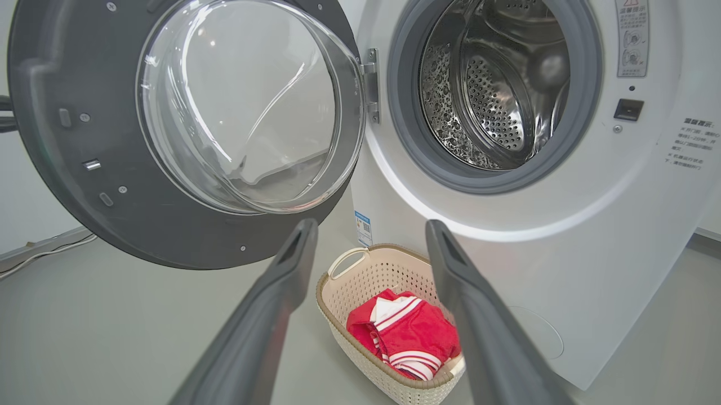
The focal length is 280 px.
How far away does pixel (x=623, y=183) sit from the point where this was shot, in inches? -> From where the picture was taken, pixel (x=623, y=183) is about 11.6 in away.
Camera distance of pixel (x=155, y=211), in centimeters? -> Pixel (x=155, y=211) appears at a camera distance of 30.7 cm.
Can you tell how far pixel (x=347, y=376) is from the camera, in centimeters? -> Looking through the camera, pixel (x=347, y=376) is about 51.9 cm away.
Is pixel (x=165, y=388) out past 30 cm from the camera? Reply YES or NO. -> YES
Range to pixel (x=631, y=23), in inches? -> Pixel (x=631, y=23) is at a depth of 9.6 in.
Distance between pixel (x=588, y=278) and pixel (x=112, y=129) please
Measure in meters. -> A string stretched from pixel (x=588, y=278) to pixel (x=112, y=129) would measure 0.579 m.
